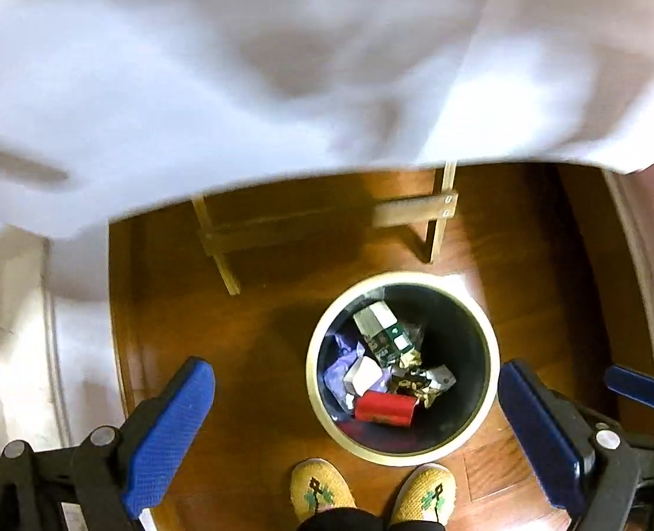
**Taking depth into account, what's the distance between the slippers seen at 320,490 and the white cloth seen at 294,30? A rough figure will do.**
649 millimeters

**Straight-line distance, the spot at 288,446 to the spot at 286,72? A rough figure will do.**
650 millimeters

**Say the depth of the spot at 573,142. A rough figure will do.**
150 millimeters

**Which one's nearer, the slippers seen at 320,490 or the white cloth seen at 294,30?**
The white cloth

**Estimate how far from the lens the spot at 286,72 is. A rough figure will do.**
96 millimeters

**Camera-to-spot at 270,454 range? A rough figure will do.**
607 millimeters

